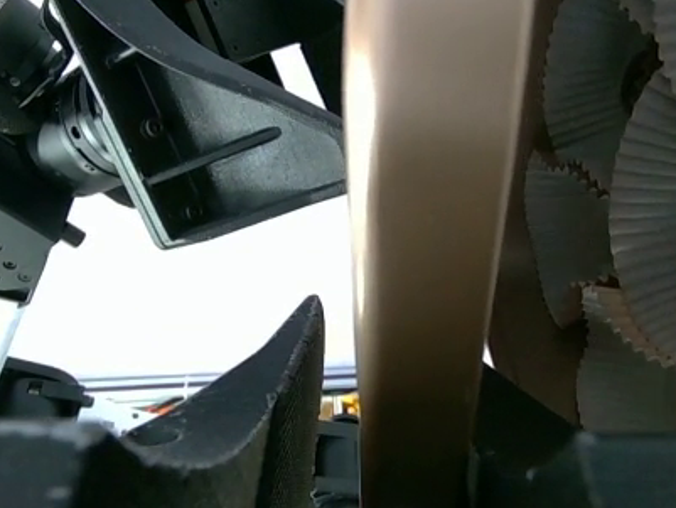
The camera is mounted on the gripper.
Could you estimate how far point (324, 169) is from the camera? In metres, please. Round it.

0.19 metres, roughly.

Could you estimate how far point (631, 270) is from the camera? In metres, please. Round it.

0.19 metres, roughly.

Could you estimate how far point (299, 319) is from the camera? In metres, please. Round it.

0.12 metres, roughly.

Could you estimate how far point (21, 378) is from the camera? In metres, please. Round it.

0.52 metres, roughly.

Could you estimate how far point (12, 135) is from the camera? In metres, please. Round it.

0.31 metres, roughly.

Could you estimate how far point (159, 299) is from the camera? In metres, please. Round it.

0.87 metres, roughly.

